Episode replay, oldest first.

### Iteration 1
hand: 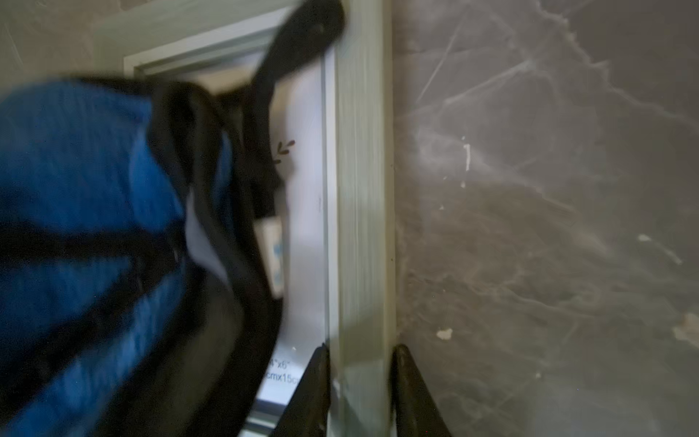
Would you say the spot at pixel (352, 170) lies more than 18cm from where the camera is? No
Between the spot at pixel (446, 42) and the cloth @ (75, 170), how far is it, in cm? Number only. 12.6

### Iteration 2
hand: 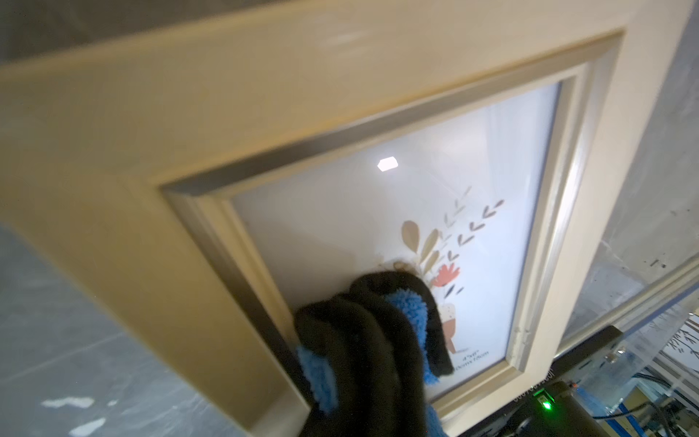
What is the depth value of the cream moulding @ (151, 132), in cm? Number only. 4.4
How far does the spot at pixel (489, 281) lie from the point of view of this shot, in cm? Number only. 10.8
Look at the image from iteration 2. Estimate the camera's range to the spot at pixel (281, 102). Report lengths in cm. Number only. 4.8
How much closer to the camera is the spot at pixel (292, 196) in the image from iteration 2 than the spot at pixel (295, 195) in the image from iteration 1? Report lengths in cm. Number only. 3.7

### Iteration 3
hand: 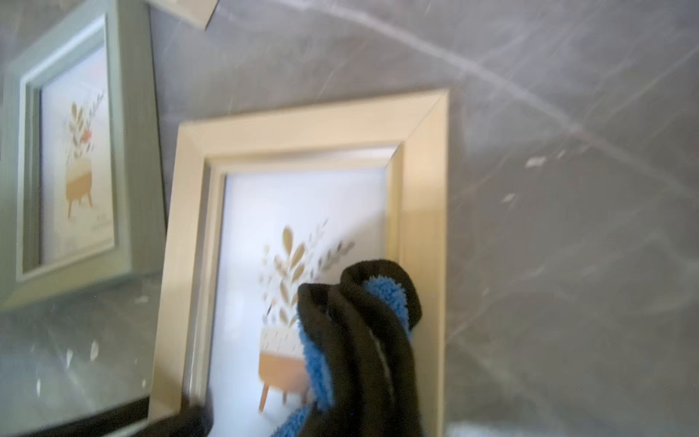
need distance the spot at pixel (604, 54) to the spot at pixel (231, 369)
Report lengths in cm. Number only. 22.0
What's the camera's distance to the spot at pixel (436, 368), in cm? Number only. 9.8
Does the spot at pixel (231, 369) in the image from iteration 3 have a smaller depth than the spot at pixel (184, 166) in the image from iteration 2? No
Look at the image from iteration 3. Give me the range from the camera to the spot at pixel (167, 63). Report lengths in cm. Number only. 16.8
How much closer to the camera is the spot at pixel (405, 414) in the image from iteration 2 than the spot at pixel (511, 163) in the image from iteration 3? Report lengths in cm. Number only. 4.4
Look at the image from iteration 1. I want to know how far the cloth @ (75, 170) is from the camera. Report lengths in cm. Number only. 7.2
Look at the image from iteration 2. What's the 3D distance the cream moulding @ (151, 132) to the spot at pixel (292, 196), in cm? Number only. 3.0
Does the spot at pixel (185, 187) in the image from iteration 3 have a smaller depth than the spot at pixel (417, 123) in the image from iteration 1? No
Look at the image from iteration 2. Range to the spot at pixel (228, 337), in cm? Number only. 6.9
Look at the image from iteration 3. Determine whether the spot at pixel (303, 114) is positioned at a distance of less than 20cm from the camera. Yes
